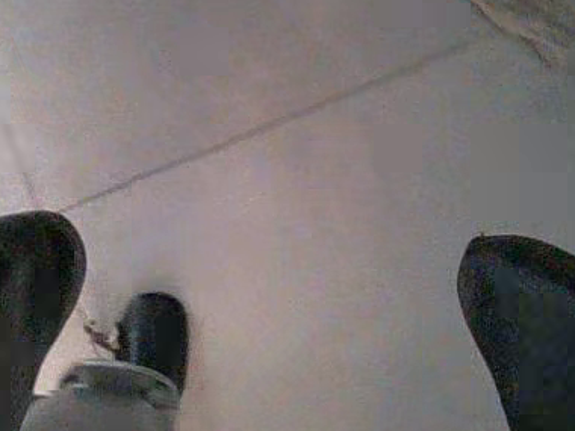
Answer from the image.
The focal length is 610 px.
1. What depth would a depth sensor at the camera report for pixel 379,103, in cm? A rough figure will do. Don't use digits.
sixty-four centimetres
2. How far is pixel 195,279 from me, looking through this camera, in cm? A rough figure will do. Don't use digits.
sixty-one centimetres
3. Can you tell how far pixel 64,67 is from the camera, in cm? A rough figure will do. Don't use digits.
fifty-nine centimetres
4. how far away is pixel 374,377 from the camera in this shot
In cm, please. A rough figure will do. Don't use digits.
sixty-four centimetres
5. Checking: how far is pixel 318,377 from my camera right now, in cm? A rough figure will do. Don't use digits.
sixty-three centimetres
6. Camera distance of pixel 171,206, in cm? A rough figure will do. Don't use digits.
sixty-one centimetres
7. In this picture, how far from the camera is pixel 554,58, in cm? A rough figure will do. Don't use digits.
sixty-seven centimetres
